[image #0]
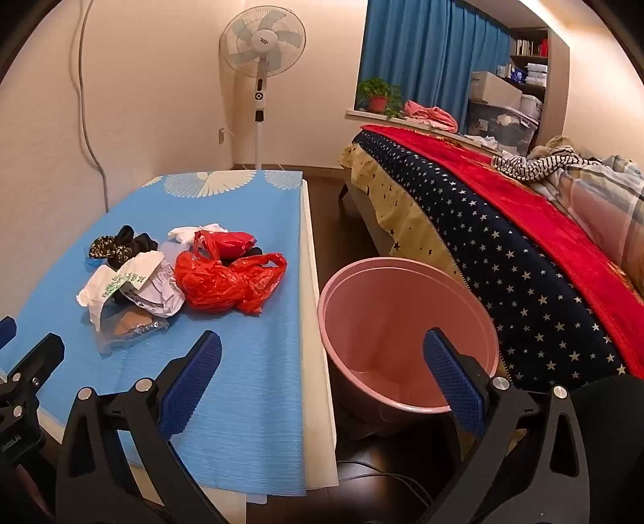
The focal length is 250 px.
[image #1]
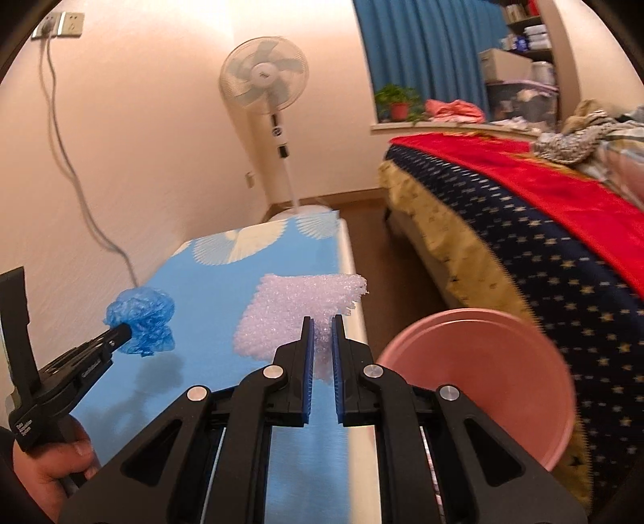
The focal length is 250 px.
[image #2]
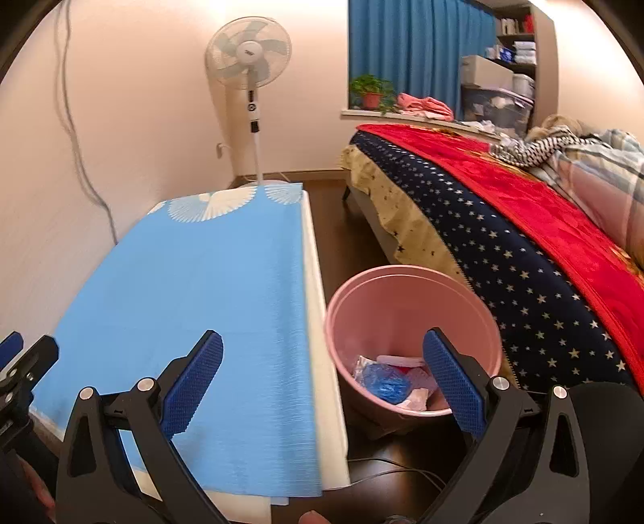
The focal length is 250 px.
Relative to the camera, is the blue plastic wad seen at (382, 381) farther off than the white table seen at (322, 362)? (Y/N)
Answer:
Y
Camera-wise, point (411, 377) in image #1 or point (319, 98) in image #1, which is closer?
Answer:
point (411, 377) in image #1
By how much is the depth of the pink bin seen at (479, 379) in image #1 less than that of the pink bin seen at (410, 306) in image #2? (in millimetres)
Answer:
113 mm
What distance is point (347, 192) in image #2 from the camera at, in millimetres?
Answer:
about 1347 mm
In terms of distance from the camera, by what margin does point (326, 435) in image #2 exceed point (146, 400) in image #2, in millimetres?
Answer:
about 132 mm
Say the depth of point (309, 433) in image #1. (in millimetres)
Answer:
about 191 mm
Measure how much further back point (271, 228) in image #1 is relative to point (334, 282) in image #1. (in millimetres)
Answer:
about 439 mm
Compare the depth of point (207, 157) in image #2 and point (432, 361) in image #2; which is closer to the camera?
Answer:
point (432, 361) in image #2
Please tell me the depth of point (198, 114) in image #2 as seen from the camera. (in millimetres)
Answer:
about 879 mm
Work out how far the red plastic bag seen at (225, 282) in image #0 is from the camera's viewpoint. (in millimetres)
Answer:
about 245 mm
